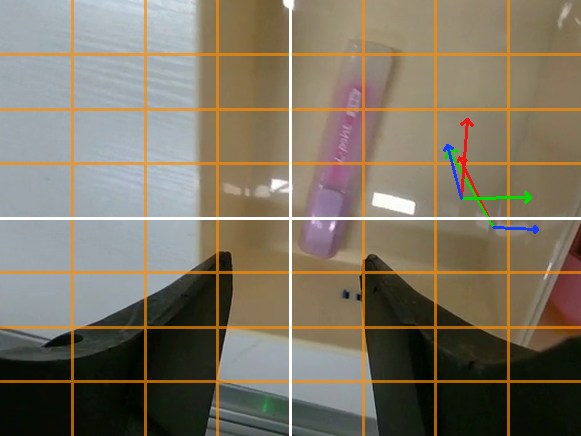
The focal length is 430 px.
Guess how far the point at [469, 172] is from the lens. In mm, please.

224 millimetres.

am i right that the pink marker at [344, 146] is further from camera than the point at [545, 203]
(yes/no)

Yes.

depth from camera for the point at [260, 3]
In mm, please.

205 millimetres.

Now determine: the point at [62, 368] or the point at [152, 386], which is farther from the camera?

The point at [152, 386].

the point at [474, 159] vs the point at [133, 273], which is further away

The point at [133, 273].

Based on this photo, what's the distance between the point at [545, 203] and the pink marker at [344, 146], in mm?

99 millimetres.

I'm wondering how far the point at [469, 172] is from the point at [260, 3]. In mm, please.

136 millimetres.

